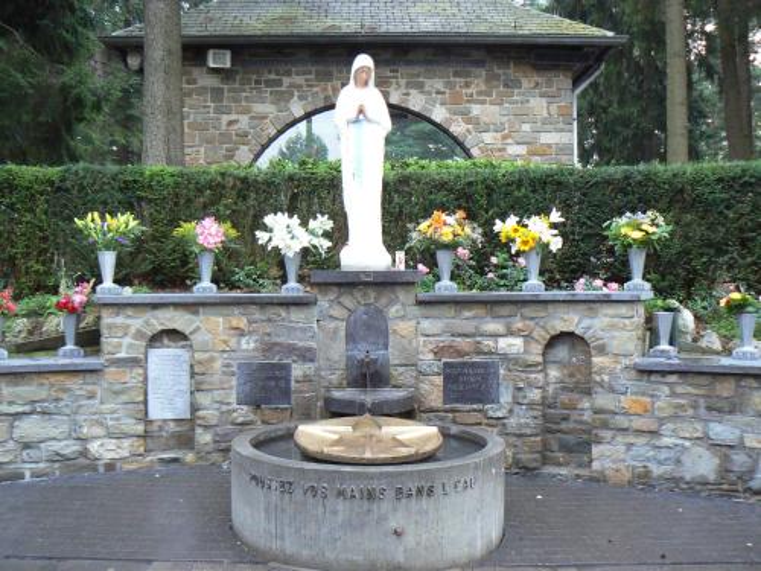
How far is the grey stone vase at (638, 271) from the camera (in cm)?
678.1
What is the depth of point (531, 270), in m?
6.891
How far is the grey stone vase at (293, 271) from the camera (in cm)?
687.9
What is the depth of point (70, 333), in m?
6.625
